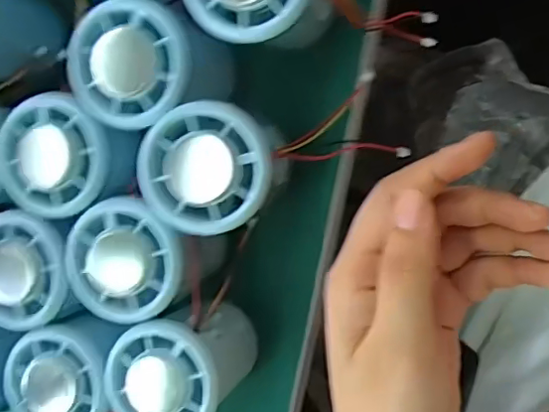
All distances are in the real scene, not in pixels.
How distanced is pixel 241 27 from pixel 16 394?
0.692 ft

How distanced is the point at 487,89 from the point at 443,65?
0.042 metres

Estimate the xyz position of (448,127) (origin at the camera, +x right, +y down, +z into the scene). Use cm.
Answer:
(13.9, -6.2, 42.1)

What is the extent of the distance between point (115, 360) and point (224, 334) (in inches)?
1.98

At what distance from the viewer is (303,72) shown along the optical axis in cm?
29.2

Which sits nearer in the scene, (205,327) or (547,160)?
(205,327)

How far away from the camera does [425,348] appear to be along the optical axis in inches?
7.51

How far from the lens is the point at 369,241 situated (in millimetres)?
206

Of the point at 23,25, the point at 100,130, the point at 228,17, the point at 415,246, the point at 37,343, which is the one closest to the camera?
the point at 415,246

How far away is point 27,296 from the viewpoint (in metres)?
0.292

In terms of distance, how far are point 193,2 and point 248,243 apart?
129mm

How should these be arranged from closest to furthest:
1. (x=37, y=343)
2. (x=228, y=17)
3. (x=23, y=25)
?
(x=228, y=17) < (x=37, y=343) < (x=23, y=25)

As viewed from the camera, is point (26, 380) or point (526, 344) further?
point (526, 344)

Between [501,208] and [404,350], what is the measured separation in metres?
0.067

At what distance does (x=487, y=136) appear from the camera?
0.199 metres

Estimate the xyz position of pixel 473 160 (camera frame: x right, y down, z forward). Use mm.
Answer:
(76, -17, 201)

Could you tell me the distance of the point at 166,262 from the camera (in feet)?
0.866

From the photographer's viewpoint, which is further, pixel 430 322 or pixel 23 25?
pixel 23 25

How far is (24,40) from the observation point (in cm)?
33.2

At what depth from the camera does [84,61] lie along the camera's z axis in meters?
0.267

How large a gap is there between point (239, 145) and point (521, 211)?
120 mm

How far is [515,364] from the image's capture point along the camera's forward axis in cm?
34.3

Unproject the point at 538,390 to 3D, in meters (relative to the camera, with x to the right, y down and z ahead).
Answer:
(0.157, 0.110, 0.312)
